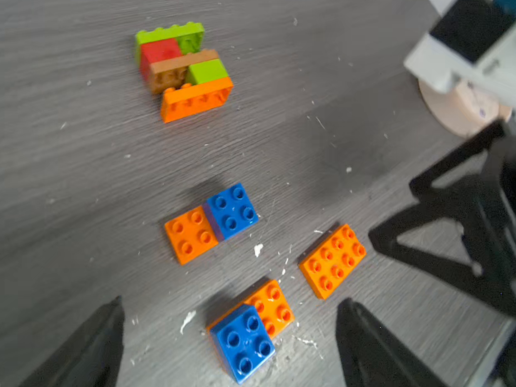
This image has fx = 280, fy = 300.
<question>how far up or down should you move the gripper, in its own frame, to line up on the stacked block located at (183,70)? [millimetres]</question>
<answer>It's 44 millimetres up.</answer>
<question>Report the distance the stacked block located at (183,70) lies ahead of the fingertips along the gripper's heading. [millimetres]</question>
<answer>About 197 millimetres, forward only.</answer>
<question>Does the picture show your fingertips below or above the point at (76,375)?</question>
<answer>In the picture, the fingertips are above the point at (76,375).</answer>
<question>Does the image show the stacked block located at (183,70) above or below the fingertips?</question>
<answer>The stacked block located at (183,70) appears above the fingertips in the image.</answer>
